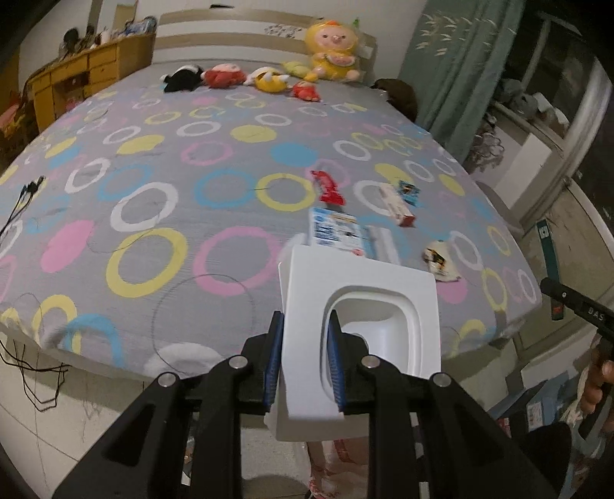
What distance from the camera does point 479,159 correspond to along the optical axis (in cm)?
109.7

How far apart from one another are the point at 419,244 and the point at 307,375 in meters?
0.37

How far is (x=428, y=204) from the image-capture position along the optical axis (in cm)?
49.1

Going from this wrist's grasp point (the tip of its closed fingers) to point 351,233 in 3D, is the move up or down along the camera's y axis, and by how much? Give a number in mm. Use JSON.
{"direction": "up", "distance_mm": 66}

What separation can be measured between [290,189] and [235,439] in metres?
0.38

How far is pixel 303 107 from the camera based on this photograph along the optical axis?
73.1 cm

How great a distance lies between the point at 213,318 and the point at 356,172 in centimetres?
41.8

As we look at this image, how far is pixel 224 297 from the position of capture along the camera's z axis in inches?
9.45

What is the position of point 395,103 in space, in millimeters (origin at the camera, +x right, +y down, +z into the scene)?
(670, -1142, 1369)

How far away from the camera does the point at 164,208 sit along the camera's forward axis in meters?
0.29

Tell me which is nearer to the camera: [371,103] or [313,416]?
[313,416]

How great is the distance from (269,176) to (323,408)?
0.38 m

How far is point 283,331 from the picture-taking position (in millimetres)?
99

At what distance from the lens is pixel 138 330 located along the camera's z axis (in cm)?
19.1

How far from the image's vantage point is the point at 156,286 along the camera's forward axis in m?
0.22

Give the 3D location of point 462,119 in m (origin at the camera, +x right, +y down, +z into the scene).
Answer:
(0.874, -0.764, 0.912)

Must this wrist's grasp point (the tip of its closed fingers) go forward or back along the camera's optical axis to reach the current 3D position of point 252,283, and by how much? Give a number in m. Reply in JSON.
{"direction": "forward", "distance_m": 0.129}

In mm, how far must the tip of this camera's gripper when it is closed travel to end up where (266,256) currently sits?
168

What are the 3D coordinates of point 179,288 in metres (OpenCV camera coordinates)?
(-0.136, 0.034, 0.231)

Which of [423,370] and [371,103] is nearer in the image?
[423,370]

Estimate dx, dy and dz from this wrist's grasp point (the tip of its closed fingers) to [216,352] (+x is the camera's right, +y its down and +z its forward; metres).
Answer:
(-0.086, 0.058, 0.076)

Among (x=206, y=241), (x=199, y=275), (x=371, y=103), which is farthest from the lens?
(x=371, y=103)

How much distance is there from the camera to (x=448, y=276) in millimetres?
347

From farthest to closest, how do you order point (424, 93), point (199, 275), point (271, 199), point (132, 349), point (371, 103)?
point (424, 93)
point (371, 103)
point (271, 199)
point (199, 275)
point (132, 349)

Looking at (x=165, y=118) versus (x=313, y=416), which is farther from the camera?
(x=165, y=118)

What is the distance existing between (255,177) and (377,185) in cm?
26.2

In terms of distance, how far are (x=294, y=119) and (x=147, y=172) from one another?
1.511 ft
